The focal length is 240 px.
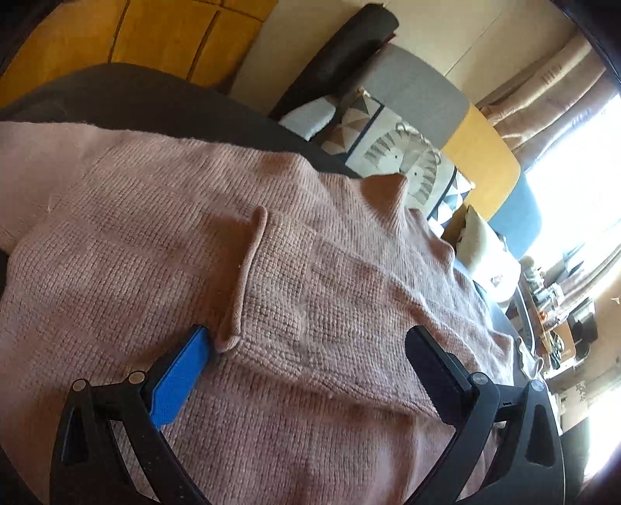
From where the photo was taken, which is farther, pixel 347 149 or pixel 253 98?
pixel 253 98

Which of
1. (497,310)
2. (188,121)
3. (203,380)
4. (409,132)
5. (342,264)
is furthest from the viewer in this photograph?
(409,132)

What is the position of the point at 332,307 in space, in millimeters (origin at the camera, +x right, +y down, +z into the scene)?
(17, 30, 152)

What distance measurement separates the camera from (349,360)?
0.438 feet

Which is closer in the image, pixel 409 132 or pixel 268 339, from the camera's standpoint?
pixel 268 339

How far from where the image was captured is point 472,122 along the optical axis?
1.974 ft

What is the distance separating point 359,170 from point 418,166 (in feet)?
0.631

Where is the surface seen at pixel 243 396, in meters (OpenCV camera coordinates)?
(-0.030, 0.066, 0.099)

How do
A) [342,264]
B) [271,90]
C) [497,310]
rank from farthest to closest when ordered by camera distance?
[271,90] → [497,310] → [342,264]

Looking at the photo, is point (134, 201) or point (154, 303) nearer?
point (154, 303)

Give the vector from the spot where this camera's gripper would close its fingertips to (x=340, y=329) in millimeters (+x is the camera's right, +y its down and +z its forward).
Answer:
(22, 8, 13)

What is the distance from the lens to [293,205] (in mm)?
188

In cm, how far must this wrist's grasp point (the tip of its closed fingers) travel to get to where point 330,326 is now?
2.0

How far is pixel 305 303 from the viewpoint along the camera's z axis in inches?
5.66

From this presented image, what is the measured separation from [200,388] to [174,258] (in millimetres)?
71

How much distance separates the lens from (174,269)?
4.59 inches

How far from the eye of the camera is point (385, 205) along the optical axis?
0.849 ft

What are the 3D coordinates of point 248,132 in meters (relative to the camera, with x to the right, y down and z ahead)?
(-0.067, -0.149, 0.245)

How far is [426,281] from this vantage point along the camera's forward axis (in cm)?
23.2

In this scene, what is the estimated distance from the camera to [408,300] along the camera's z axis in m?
0.182

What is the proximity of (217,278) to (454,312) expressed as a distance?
0.244 meters

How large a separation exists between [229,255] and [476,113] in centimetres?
96.6

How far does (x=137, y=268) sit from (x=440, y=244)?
33.0 cm

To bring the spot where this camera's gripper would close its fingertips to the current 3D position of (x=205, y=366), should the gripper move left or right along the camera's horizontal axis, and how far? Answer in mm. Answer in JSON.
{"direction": "left", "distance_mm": 47}

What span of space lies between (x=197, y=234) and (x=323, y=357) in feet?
0.344

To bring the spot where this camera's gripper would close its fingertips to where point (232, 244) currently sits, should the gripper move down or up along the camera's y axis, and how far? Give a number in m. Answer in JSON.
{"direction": "up", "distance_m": 0.045}

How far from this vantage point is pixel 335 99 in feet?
2.225
